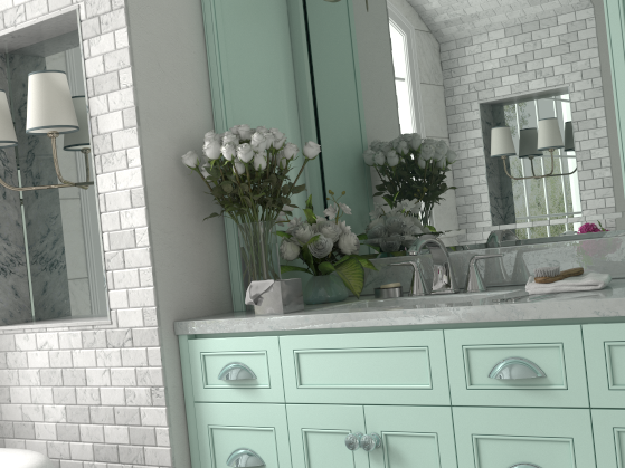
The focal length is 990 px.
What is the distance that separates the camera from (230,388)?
3228 mm

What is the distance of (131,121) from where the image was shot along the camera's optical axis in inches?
131

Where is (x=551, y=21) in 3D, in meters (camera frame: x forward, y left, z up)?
(3.22, -0.79, 0.70)

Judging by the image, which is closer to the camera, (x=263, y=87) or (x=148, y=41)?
(x=148, y=41)

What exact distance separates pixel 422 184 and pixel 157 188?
0.94 m

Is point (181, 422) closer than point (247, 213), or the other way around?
point (181, 422)

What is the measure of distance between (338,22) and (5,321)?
1.74 m

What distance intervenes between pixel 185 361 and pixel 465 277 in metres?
1.01

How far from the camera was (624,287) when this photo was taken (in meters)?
2.71

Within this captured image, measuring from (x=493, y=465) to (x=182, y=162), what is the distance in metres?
1.52

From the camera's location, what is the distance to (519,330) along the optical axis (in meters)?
2.56

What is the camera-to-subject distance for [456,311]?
267 cm

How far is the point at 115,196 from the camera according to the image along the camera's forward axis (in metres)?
3.40

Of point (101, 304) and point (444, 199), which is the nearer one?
point (444, 199)

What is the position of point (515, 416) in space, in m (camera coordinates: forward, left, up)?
(2.58, -0.53, -0.48)

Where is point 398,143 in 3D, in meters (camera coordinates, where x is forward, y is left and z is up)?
(3.62, -0.32, 0.33)

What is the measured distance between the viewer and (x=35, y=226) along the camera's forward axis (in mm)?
3992

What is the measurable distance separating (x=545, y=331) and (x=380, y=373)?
544mm

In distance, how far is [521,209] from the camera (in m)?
3.32

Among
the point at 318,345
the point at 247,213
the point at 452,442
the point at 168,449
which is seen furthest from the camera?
the point at 247,213

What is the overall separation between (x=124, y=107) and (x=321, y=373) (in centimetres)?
113

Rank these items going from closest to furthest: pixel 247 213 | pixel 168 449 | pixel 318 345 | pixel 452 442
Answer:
pixel 452 442 < pixel 318 345 < pixel 168 449 < pixel 247 213

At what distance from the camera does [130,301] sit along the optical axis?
3.39m
